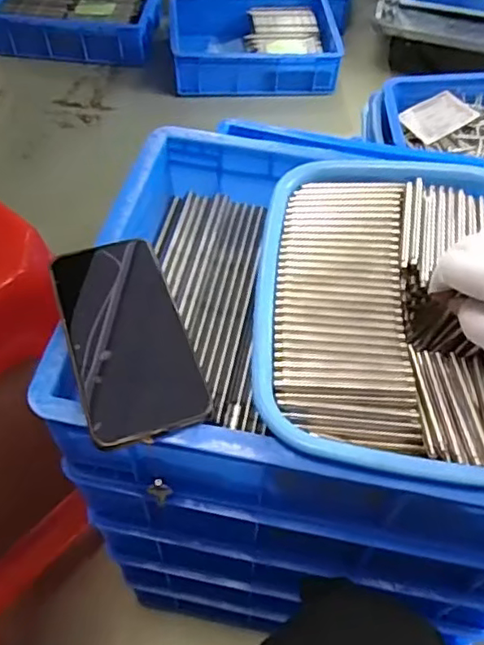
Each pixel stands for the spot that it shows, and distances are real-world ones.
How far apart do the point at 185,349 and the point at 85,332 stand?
7.1 centimetres

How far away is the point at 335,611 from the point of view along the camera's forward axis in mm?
392

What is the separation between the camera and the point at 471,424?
1.306 ft

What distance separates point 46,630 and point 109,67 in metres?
1.289

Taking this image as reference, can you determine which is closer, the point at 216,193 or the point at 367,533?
the point at 367,533

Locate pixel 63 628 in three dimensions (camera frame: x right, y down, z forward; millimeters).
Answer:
(-226, 387, 770)

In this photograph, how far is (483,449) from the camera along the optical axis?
0.383 m

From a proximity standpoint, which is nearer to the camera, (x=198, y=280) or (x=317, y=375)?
(x=317, y=375)

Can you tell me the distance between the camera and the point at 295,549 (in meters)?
0.521

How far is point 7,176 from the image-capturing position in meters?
1.243

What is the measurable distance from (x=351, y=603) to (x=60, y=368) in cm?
24.4

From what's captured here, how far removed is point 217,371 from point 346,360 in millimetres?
115

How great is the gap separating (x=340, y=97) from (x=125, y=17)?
0.582 metres

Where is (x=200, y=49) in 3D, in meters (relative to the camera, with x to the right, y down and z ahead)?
(-0.106, -0.701, 1.562)

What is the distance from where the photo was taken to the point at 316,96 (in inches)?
58.23

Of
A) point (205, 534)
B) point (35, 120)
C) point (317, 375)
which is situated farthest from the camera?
point (35, 120)

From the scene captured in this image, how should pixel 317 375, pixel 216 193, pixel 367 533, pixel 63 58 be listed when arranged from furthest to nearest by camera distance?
pixel 63 58 > pixel 216 193 > pixel 367 533 > pixel 317 375

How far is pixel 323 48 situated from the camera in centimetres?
149.4

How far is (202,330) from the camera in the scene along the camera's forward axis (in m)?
0.505

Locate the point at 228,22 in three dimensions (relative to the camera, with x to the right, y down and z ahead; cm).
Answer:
(-3.3, -76.7, 155.6)

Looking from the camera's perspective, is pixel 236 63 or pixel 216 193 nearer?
pixel 216 193

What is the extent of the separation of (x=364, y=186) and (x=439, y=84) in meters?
0.664

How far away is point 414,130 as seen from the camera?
1.046 metres
